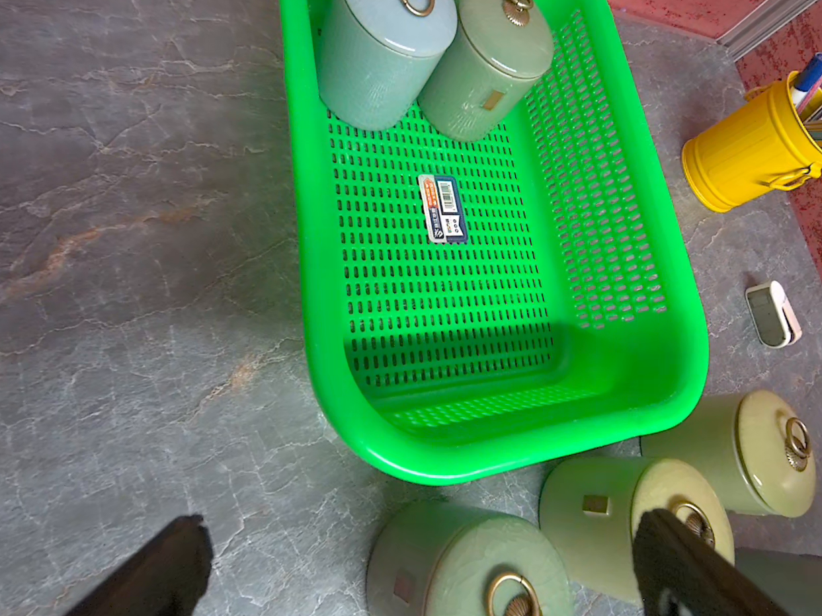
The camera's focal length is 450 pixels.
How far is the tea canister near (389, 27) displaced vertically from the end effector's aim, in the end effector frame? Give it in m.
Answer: up 0.095 metres
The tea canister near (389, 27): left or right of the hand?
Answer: left
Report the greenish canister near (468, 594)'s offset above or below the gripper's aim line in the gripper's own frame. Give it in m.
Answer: down 0.110 metres
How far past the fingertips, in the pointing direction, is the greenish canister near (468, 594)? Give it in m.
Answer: about 0.052 metres
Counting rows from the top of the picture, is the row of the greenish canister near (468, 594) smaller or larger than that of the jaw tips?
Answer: larger
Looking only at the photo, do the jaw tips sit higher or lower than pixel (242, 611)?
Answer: higher
